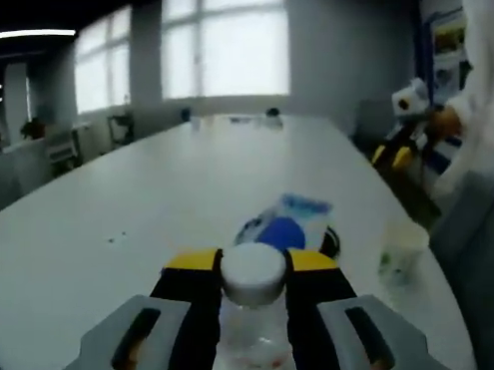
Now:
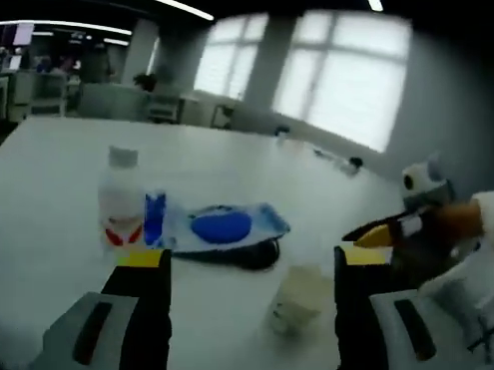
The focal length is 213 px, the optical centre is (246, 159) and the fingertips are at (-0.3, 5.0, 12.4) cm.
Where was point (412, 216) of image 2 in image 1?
[419, 133]
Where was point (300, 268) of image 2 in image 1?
[391, 220]
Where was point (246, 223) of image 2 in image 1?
[291, 225]
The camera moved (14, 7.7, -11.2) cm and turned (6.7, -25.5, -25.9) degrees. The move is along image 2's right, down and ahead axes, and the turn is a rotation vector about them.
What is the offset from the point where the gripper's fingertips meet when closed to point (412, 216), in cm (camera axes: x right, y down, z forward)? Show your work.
In image 1: (419, 133)
Lens distortion: too large to triangulate
Depth by eye ≈ 21.9 cm
Right of the camera ≈ 22.9 cm
Down from the camera ≈ 7.9 cm
From the fingertips = (right, down, depth) - fingertips = (22.9, 7.9, 21.9) - (-0.3, 5.0, 12.4) = (23.2, 2.9, 9.5) cm
Between the fingers? no
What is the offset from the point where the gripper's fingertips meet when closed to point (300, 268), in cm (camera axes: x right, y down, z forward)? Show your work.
In image 1: (391, 220)
Lens distortion: too large to triangulate
Depth by eye ≈ 23.2 cm
Right of the camera ≈ 6.7 cm
Down from the camera ≈ 13.5 cm
From the fingertips = (right, down, depth) - fingertips = (6.7, 13.5, 23.2) - (-0.3, 5.0, 12.4) = (7.0, 8.5, 10.8) cm
Between the fingers? no
